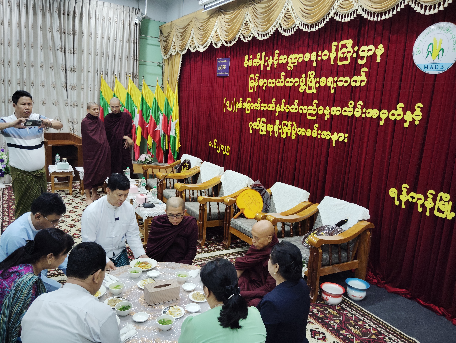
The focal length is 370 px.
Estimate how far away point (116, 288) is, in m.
2.650
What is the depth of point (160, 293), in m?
2.553
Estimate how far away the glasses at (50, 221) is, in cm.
249.0
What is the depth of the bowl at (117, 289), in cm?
267.9
